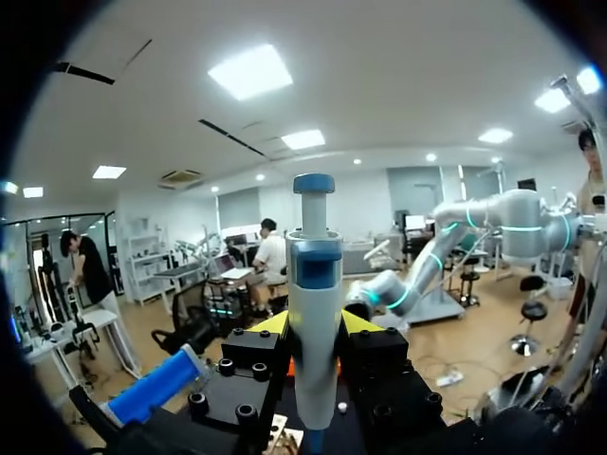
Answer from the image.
**how much behind the spot at (383, 268) is the spot at (204, 205)**
About 3.63 metres.

**Please identify which of the pipette at (315, 313) and the spot at (245, 269) is nearest the camera.**
I'd say the pipette at (315, 313).

**Can you tell me which is farther away, the spot at (414, 222) or the spot at (325, 383)?**
I think the spot at (414, 222).

**What's the distance from my viewpoint to the spot at (345, 167)?**
Roughly 4.68 metres.

**Check: the spot at (202, 191) nearer than 10 metres to camera?**
Yep

**what's the real distance the spot at (202, 191) to the pipette at (315, 313)**
Just about 5.80 metres.

**Q: distance between the spot at (245, 269) and the spot at (325, 383)?**
About 2.54 metres, straight-line.

